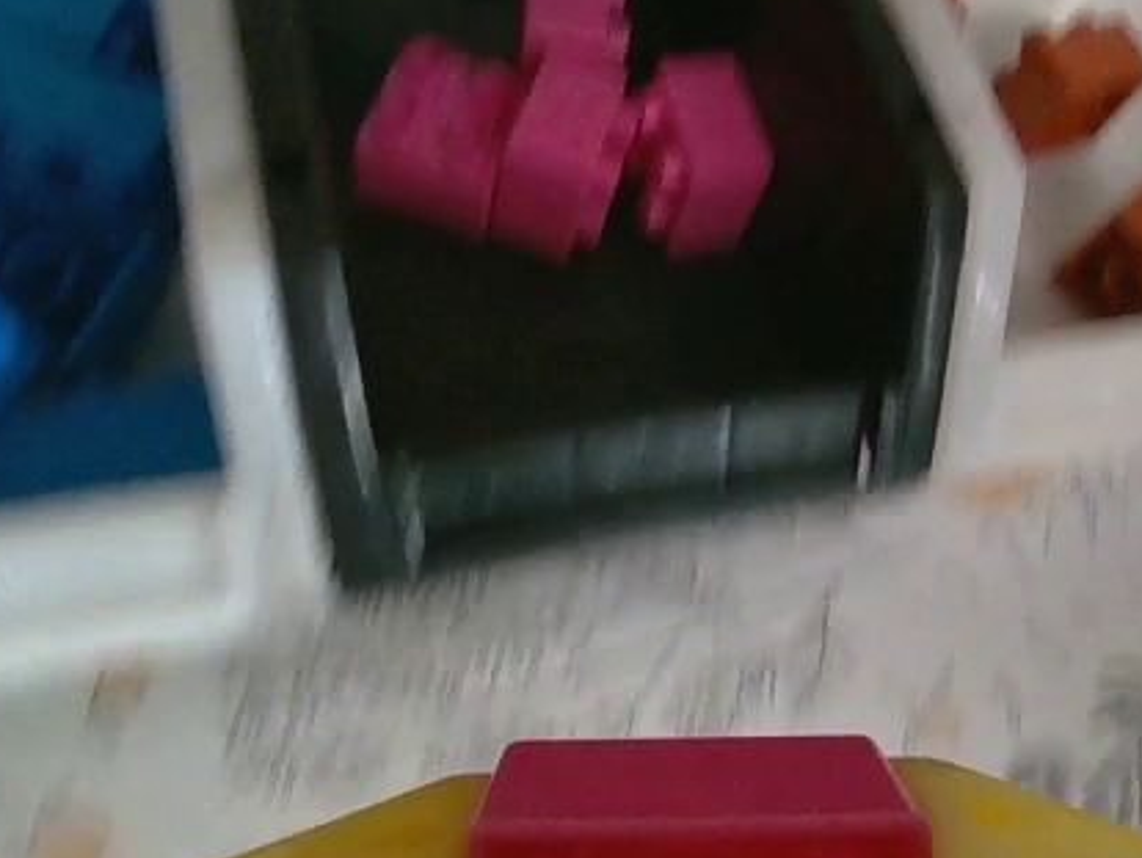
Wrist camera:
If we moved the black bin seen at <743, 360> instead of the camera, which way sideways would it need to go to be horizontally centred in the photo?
left
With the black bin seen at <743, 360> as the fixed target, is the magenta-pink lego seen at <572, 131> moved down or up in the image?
down
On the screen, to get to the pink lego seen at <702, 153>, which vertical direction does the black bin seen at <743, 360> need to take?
up
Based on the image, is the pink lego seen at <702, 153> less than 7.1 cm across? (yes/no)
yes
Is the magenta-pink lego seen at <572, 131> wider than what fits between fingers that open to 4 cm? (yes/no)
no
